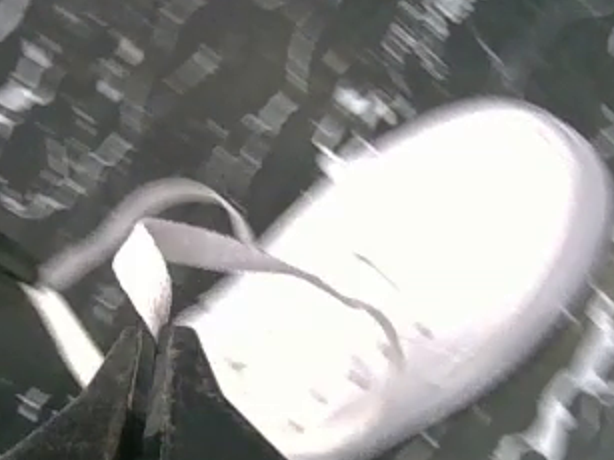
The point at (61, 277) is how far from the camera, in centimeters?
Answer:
approx. 43.2 cm
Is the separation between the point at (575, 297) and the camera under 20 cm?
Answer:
nope
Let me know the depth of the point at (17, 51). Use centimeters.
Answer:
approx. 47.1 cm
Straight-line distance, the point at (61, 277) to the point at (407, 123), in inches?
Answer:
approx. 7.4 in
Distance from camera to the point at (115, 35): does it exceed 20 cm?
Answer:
yep
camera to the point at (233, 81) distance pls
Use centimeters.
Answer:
approx. 41.3 cm
